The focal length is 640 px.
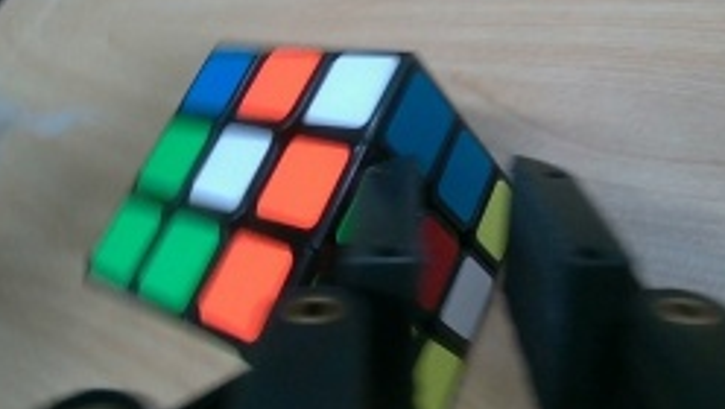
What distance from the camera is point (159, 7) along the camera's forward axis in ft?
0.984

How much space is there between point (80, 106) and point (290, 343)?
26.4 cm

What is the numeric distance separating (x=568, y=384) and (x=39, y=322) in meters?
0.206

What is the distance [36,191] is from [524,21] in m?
0.216

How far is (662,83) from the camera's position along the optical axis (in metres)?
0.140

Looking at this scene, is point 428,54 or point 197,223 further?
point 428,54

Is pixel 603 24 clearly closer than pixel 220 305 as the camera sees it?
No

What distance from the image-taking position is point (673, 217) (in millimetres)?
124

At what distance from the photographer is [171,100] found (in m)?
0.252

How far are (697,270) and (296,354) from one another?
0.290 ft

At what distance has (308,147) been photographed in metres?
0.091

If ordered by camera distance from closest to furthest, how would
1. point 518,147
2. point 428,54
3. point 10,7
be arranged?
point 518,147 < point 428,54 < point 10,7

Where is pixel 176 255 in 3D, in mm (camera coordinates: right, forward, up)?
(-27, 94, -7)

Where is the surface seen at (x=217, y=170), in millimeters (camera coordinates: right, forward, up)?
(-22, 98, 5)

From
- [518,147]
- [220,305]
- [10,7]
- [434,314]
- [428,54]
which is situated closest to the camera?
[220,305]

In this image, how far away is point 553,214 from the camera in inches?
3.18

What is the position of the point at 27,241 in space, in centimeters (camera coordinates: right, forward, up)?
(-13.3, 26.0, -1.4)

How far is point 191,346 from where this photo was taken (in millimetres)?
182

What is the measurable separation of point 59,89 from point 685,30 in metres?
0.282

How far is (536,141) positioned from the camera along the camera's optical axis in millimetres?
150

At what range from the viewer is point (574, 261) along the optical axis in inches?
2.78

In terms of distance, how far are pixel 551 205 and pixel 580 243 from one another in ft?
0.033

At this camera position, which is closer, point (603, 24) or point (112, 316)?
point (603, 24)
